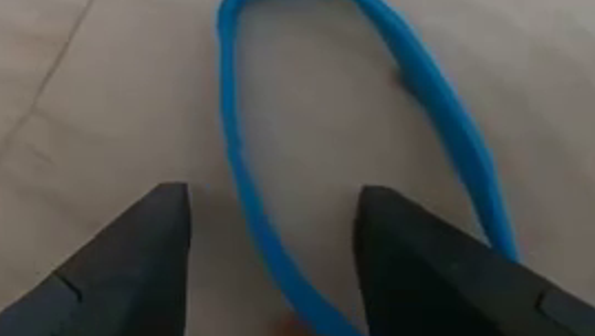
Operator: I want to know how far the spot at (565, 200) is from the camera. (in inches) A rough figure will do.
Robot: 4 in
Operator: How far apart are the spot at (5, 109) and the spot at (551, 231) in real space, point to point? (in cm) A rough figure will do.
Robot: 8 cm
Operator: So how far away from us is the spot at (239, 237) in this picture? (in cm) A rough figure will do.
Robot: 11 cm
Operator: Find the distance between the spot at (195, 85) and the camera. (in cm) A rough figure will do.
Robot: 10 cm
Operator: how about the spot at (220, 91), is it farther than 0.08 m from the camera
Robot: yes
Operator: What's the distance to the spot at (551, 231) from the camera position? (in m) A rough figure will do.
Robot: 0.11 m
